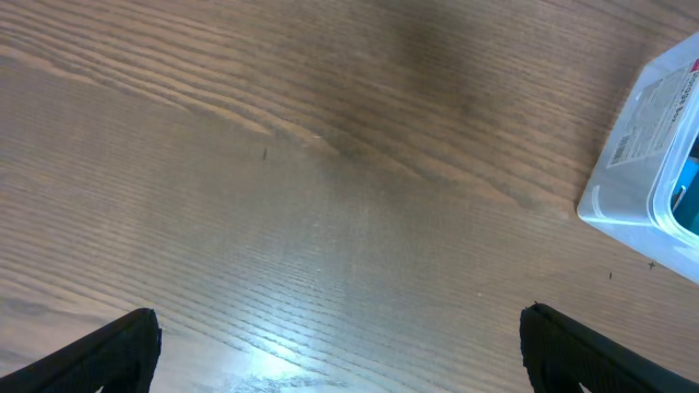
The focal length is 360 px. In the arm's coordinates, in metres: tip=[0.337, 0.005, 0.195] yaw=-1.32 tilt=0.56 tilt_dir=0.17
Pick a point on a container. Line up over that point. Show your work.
Container: at (639, 202)
Spot straight below the gripper: (338, 263)
Gap right in the image ≈ 0.200 m
Gap up in the image ≈ 0.047 m
Image right, in the arm's axes = (cos(yaw), sin(yaw)) = (cos(-1.32), sin(-1.32)) = (0.248, -0.969)
Image up, in the arm's axes = (-sin(yaw), cos(yaw)) = (0.969, 0.248)
Move = gap right × image right + gap up × image up = 0.200 × (0.248, -0.969) + 0.047 × (0.969, 0.248) = (0.095, -0.182) m
Target = tip + move = (0.337, 0.005) + (0.095, -0.182) = (0.432, -0.177) m
Length of the move = √(0.095² + (-0.182)²) = 0.205 m
Lined up already (within 0.02 m)? 0.205 ≥ 0.02, so no
